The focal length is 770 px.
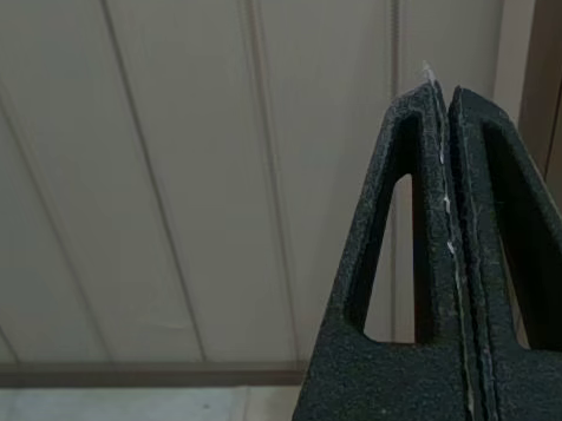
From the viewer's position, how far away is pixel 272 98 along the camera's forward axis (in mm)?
670

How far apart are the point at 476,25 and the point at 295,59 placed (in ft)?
0.498

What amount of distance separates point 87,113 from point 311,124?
0.658 ft

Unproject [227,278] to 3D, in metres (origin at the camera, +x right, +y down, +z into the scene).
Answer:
(-0.056, 0.074, 0.879)

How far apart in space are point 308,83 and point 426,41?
0.109 meters

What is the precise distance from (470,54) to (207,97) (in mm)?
231

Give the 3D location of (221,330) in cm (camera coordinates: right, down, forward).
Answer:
(-6.8, 14.4, 96.5)

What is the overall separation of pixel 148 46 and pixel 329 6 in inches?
6.23

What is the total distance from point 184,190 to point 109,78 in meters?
0.148

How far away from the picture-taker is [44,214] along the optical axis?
829 millimetres

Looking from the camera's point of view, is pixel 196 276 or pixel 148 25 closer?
pixel 148 25

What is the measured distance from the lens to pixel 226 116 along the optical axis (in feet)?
2.267

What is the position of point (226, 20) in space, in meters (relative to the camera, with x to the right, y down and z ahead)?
(-0.043, -0.154, 0.613)

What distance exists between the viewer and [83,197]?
0.798 metres

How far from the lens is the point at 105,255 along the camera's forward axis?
2.855ft

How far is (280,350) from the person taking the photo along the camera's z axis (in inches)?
38.78

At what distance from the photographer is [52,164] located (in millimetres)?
765

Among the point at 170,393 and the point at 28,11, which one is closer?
the point at 28,11

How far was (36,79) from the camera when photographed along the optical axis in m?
0.685

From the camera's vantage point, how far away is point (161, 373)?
1052 mm
